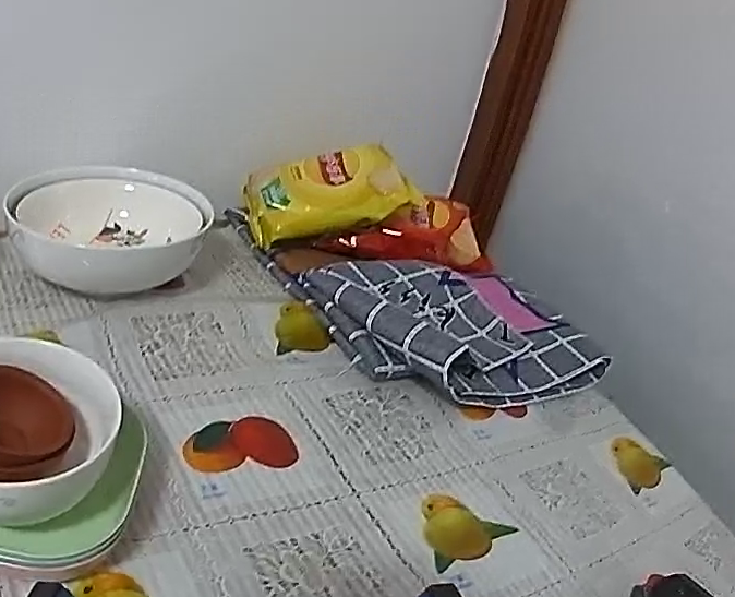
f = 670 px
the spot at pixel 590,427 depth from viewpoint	24.5 inches.
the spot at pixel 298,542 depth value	15.6 inches.
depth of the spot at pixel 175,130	27.4 inches.
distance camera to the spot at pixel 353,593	14.6 inches.
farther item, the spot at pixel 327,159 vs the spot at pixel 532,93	The spot at pixel 532,93.
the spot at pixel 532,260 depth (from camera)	36.3 inches.
